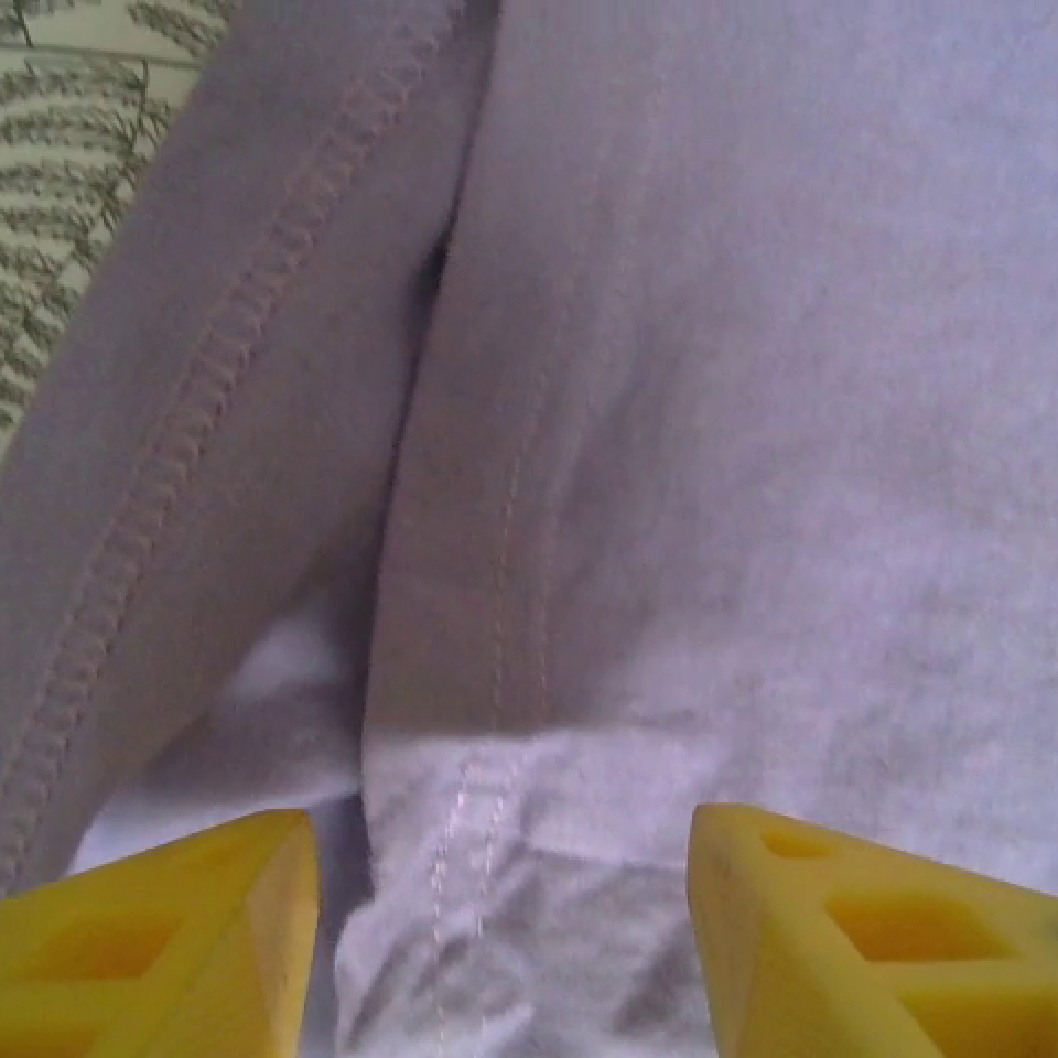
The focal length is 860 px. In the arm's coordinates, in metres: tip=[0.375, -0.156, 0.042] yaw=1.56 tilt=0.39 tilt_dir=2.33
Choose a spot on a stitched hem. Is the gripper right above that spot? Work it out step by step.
Stitched hem: pixel (375, 100)
Going straight down, the gripper lands at: (460, 767)
Offset right in the image ≈ -0.007 m
Offset up in the image ≈ 0.082 m
Image right, in the arm's axes = (cos(yaw), sin(yaw)) = (cos(1.56), sin(1.56)) = (0.011, 1.000)
Image up, in the arm's axes = (-sin(yaw), cos(yaw)) = (-1.000, 0.011)
Move = offset right × image right + offset up × image up = -0.007 × (0.011, 1.000) + 0.082 × (-1.000, 0.011) = (-0.082, -0.006) m
New position = tip + move = (0.375, -0.156) + (-0.082, -0.006) = (0.293, -0.162) m
Distance to move = √((-0.082)² + (-0.006)²) = 0.082 m
Lined up (within 0.02 m)? 0.082 ≥ 0.02, so no
